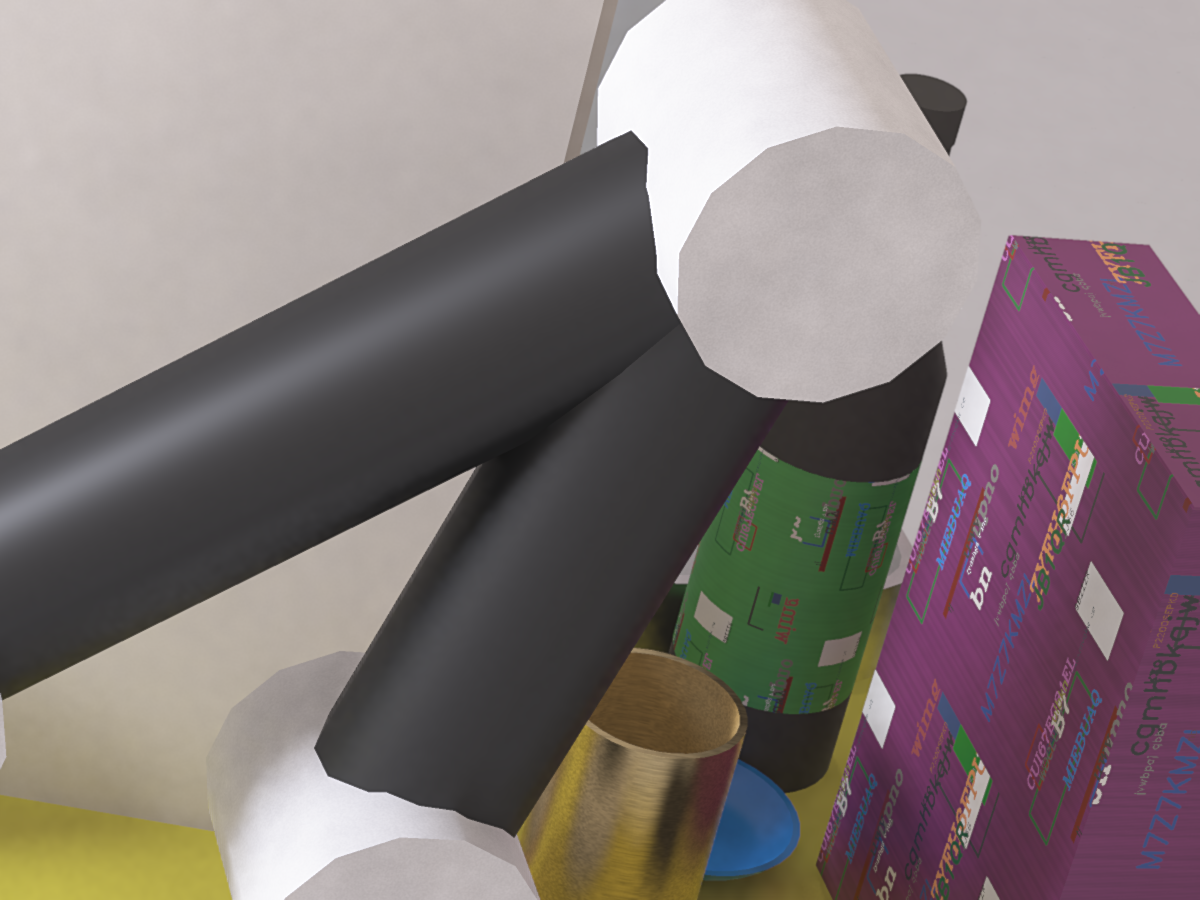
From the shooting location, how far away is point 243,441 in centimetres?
141.9

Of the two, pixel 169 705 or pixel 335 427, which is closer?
pixel 335 427

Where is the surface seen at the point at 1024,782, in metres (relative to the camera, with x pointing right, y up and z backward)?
(0.151, -0.118, -1.596)

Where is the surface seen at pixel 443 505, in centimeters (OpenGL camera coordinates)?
(-5.7, -2.0, -163.2)

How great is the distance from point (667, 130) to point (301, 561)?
31.8cm

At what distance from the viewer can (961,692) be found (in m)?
1.651

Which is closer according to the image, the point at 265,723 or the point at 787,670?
the point at 265,723

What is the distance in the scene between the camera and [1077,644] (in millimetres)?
1562

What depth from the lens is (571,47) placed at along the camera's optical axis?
1.540 m

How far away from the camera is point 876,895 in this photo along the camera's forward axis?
171.5 centimetres

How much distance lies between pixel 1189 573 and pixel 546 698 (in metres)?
0.222

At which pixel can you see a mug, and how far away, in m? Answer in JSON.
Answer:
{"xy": [639, 787], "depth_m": 1.622}

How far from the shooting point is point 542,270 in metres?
1.397

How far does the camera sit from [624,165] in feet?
4.588

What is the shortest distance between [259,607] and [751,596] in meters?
0.217

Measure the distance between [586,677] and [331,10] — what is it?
0.822 feet

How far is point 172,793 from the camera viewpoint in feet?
5.559

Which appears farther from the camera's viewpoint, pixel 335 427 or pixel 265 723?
pixel 265 723
